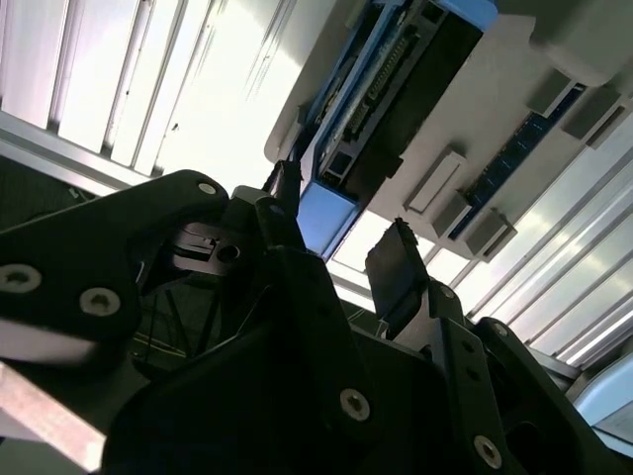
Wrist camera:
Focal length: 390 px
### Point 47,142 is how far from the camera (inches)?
12 in.

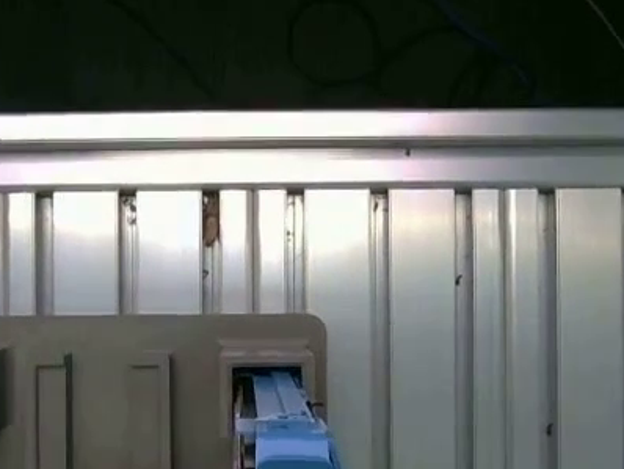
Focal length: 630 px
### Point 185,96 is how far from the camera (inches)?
44 in.

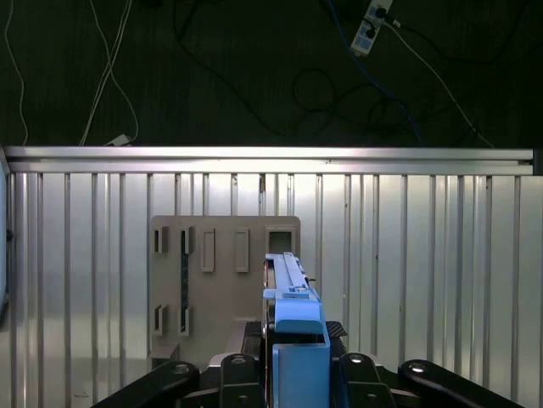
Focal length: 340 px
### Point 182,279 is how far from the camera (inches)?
18 in.

